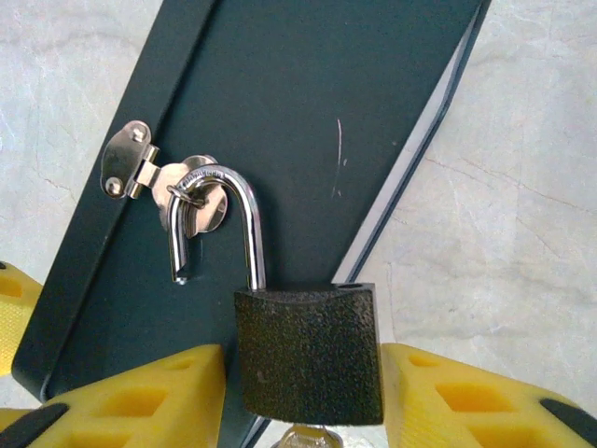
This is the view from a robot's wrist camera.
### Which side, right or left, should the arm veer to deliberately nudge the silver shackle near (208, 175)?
left

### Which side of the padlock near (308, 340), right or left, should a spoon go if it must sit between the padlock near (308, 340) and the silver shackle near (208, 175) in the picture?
left

